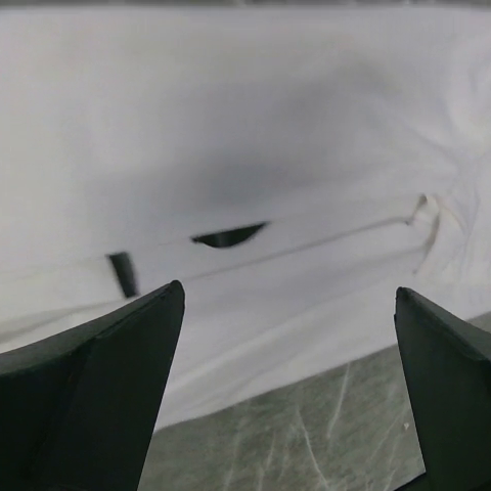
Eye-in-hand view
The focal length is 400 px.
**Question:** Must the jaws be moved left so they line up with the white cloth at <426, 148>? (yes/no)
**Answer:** No

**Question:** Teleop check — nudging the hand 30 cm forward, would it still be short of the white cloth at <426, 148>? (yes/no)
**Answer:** No

